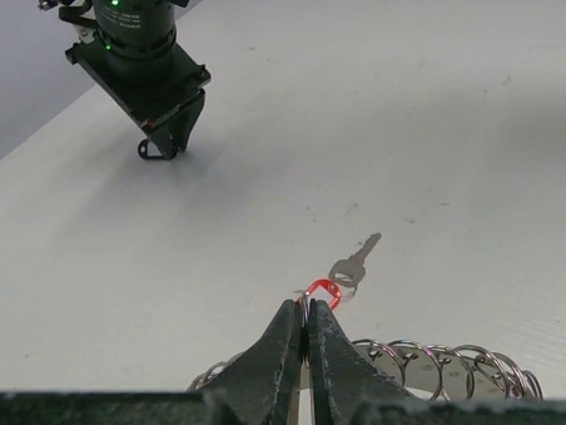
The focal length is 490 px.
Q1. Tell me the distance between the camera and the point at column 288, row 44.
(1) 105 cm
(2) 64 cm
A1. (2) 64 cm

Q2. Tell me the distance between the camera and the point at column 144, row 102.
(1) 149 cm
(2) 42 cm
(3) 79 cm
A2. (2) 42 cm

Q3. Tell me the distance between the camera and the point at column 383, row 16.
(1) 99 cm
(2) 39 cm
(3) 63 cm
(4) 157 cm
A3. (3) 63 cm

